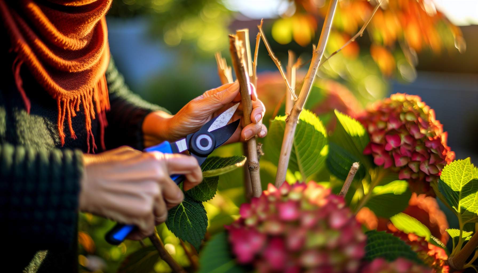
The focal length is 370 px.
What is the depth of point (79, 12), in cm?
42.2
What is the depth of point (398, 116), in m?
0.422
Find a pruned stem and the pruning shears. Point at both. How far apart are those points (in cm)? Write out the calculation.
Pruned stem: at (247, 112), depth ~ 37.9 cm
Pruning shears: at (194, 148), depth ~ 38.5 cm
Offset in the image plane ~ 6.7 cm
Depth offset = 38.5 - 37.9 = 0.6 cm
Distance = sqrt(offset in the image plane**2 + depth offset**2) = sqrt(6.7**2 + 0.6**2) = 6.7 cm
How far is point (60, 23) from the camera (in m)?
0.403
